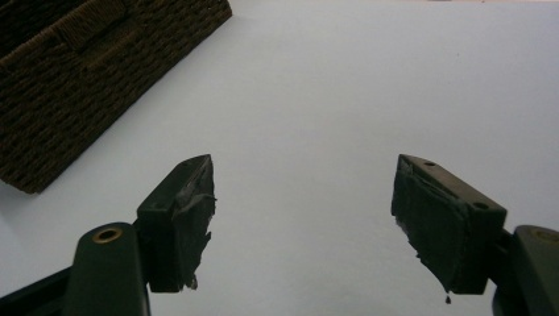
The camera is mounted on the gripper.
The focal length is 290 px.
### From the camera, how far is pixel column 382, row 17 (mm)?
roughly 337 millimeters

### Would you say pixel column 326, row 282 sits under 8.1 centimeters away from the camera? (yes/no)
no

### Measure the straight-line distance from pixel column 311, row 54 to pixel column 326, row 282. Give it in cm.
roughly 25.1 centimeters

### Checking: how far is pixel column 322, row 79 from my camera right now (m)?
roughly 0.303 meters

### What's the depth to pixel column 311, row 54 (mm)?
roughly 335 millimeters

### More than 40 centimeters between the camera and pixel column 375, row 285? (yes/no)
no

